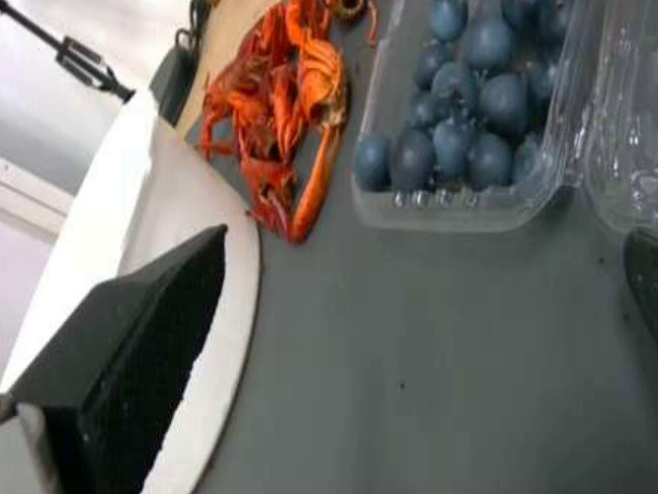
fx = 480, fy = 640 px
[INFO] camera-to-point at column 539, row 431 distance: 142 mm
[INFO] camera-to-point at column 648, row 237 distance: 104 mm
[INFO] camera-to-point at column 253, row 185 distance: 318 mm
